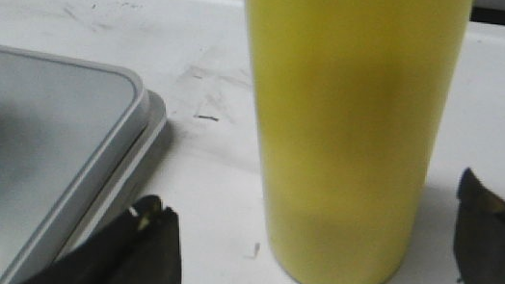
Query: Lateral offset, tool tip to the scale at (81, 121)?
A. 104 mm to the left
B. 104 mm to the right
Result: A
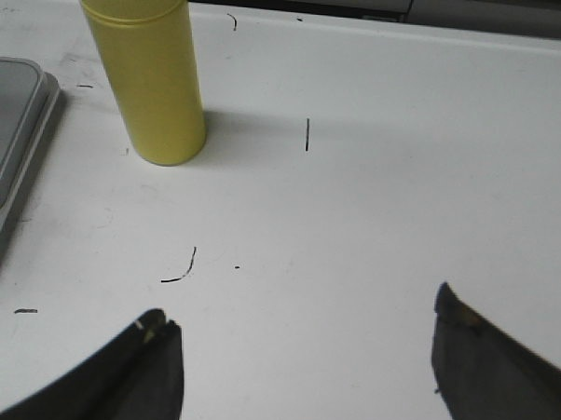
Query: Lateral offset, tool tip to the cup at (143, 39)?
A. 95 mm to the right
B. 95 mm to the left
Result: B
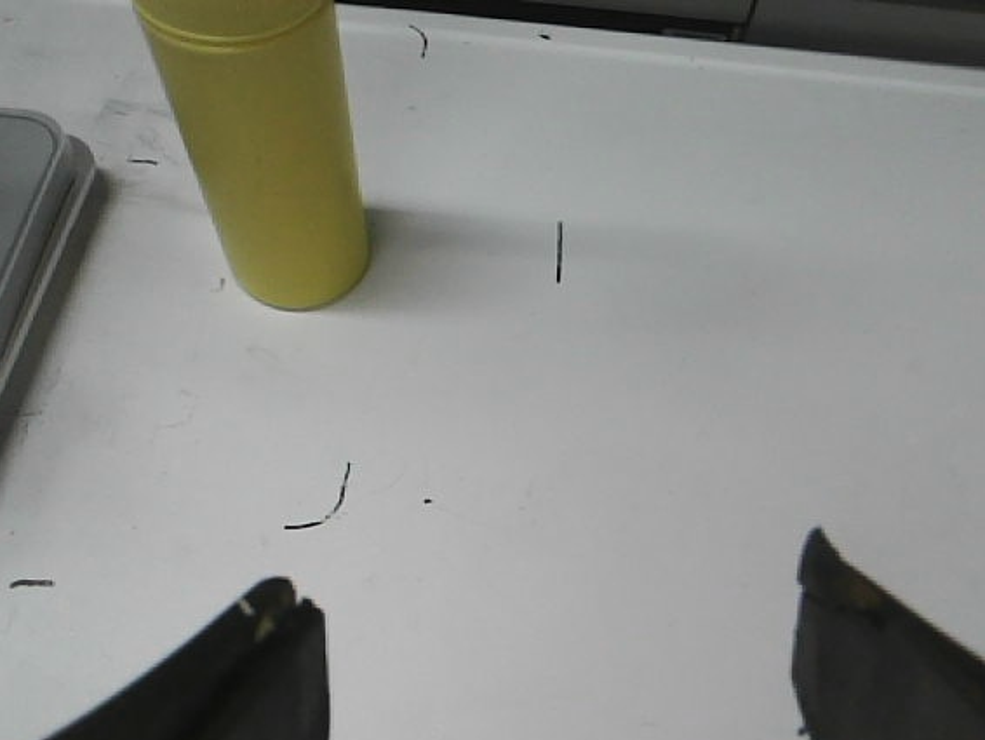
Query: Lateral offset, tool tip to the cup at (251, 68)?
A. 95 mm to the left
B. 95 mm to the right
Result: A
